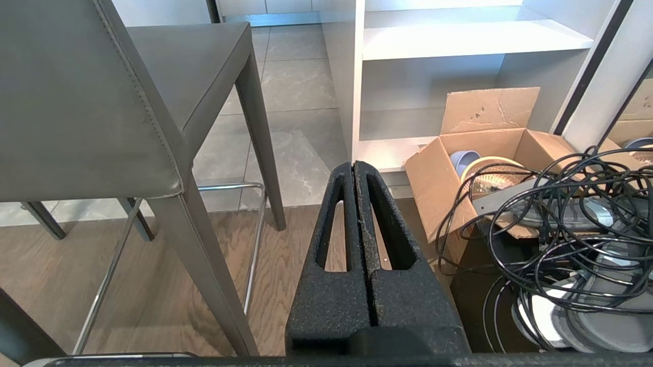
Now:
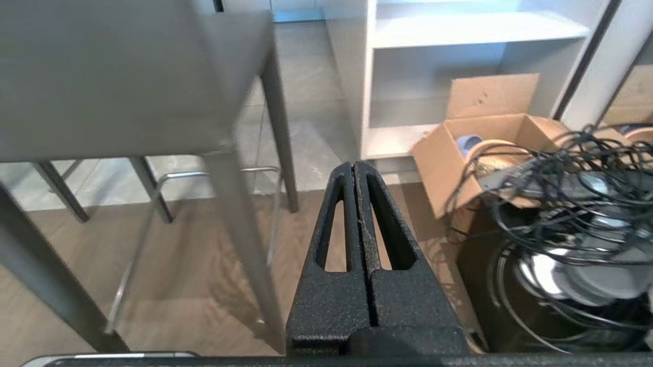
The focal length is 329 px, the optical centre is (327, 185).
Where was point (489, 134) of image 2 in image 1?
[486, 150]
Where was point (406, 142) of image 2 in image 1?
[399, 156]
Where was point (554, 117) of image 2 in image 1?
[555, 132]
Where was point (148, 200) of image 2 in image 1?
[126, 216]
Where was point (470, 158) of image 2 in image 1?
[465, 176]
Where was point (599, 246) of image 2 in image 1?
[605, 289]
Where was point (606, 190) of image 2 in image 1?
[611, 222]
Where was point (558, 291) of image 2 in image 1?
[558, 338]
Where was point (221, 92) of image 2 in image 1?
[161, 131]
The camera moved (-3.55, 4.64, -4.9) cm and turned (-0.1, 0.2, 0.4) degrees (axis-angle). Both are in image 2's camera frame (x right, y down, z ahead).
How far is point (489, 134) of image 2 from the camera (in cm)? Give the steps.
Same point in image 1: (486, 150)
Lens distortion: small
Corrected for the turn = (486, 150) rotated by (0.1, -0.2, -0.4) degrees = (484, 148)
Disparity in y = 148 - 134 = 14 px
Pixels from centre = 148 - 185 = -37 px
Depth = (focal length * move down - pixels from centre * move ahead) / disparity = (329 * 4.64 - (-37) * (-4.9)) / 14 = (1526.56 - 181.3) / 14 = 1345.26 / 14 = 96.1 cm
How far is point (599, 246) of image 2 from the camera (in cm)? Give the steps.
Same point in image 1: (605, 289)
Lens distortion: small
Corrected for the turn = (605, 289) rotated by (0.1, -0.2, -0.4) degrees = (604, 286)
Disparity in y = 286 - 246 = 40 px
Pixels from centre = 286 - 185 = 101 px
Depth = (focal length * move down - pixels from centre * move ahead) / disparity = (329 * 4.64 - 101 * (-4.9)) / 40 = (1526.56 - (-494.9)) / 40 = 2021.46 / 40 = 50.5 cm
